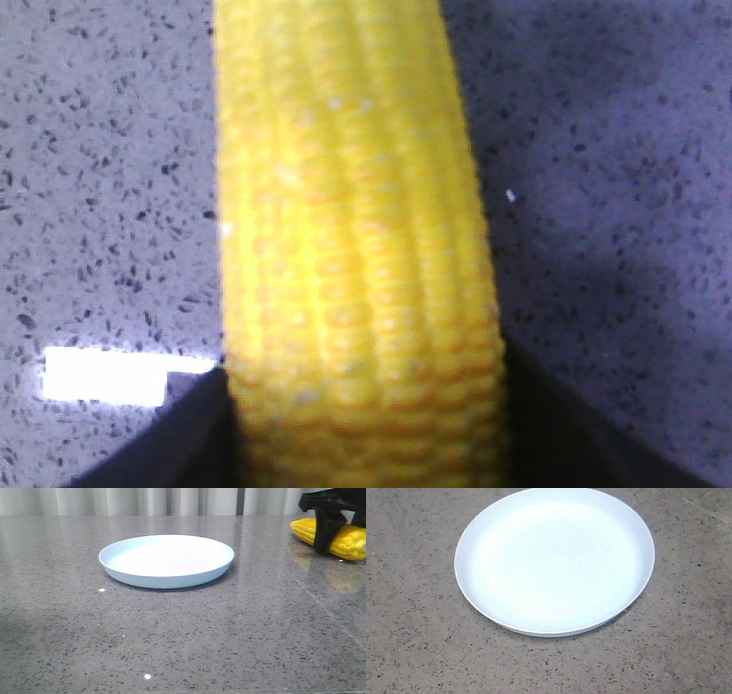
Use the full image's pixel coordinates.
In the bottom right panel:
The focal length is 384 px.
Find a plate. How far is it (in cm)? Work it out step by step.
Location: (555, 558)
Endpoints: (454, 561), (654, 561)
Apparent size = 654 - 454 = 200 px
Real size ≈ 18.2 cm
Distance = focal length · real size / apparent size = 384 · 18.2 / 200 = 34.9 cm
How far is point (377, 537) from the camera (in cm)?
41.9
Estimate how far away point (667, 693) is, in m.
0.296
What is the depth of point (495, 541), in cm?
39.0
